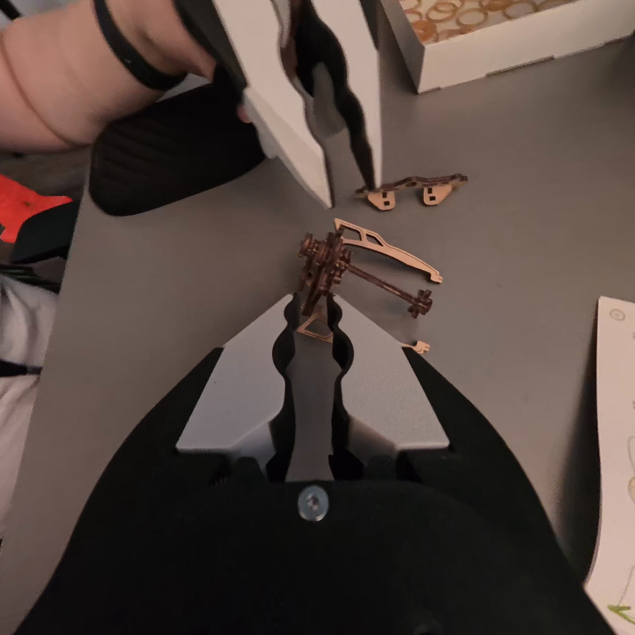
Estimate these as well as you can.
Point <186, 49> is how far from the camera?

~6 in

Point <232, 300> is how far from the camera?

~8 in

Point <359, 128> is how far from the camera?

~6 in

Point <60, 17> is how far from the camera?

~9 in

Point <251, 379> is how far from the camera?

~3 in

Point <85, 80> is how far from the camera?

~9 in

